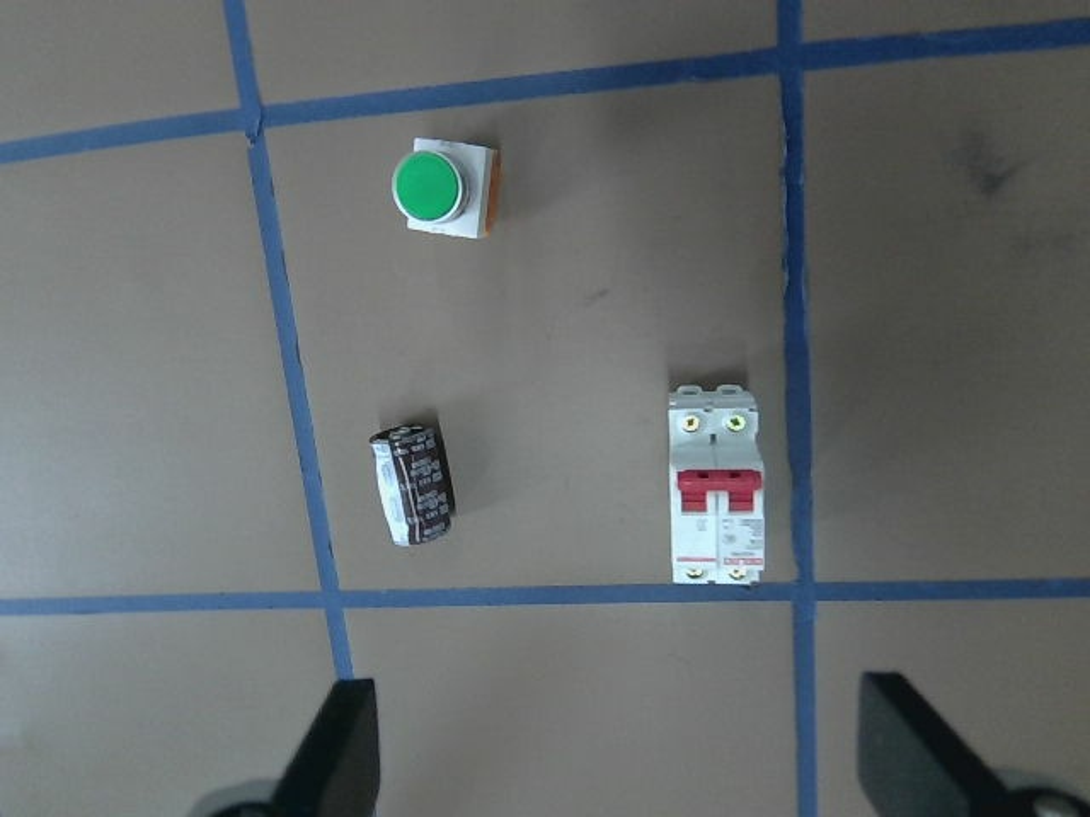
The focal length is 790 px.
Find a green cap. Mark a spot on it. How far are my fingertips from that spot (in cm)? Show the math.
Where the fingertips would meet: at (610, 693), depth ≈ 16.0 cm
Green cap: at (426, 177), depth ≈ 29.4 cm
Forward = object depth - fingertip depth = 29.4 - 16.0 = 13.4 cm
Right of the fingertips ≈ -5.9 cm
Down from the fingertips ≈ -14.4 cm
Straight-line distance = √(forward² + right² + down²) = √(13.4² + (-5.9)² + (-14.4)²) = 20.5 cm
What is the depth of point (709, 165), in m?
0.34
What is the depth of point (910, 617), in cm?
36.9
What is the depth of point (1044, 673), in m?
0.36
